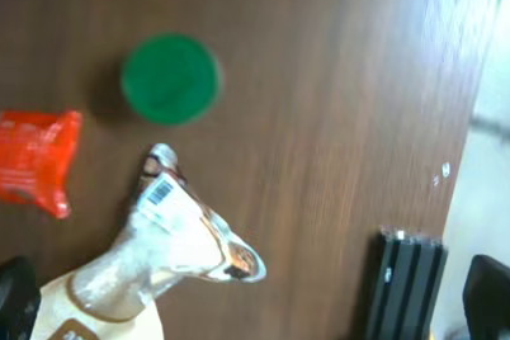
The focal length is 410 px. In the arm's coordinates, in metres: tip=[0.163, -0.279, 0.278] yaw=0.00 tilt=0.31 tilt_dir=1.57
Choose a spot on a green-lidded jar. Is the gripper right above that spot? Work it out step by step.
Green-lidded jar: at (170, 71)
Spot straight below the gripper: (257, 128)
Error right in the picture ≈ -0.062 m
Error up in the picture ≈ 0.051 m
Picture right, in the arm's axes = (cos(yaw), sin(yaw)) = (cos(0.00), sin(0.00)) = (1.000, 0.000)
Picture up, in the arm's axes = (-sin(yaw), cos(yaw)) = (0.000, 1.000)
Move = error right · picture right + error up · picture up = -0.062 · (1.000, 0.000) + 0.051 · (0.000, 1.000) = (-0.062, 0.051) m
New position = tip + move = (0.163, -0.279) + (-0.062, 0.051) = (0.101, -0.228) m
Length of the move = √((-0.062)² + 0.051²) = 0.080 m
Lined up (within 0.02 m)? 0.080 ≥ 0.02, so no
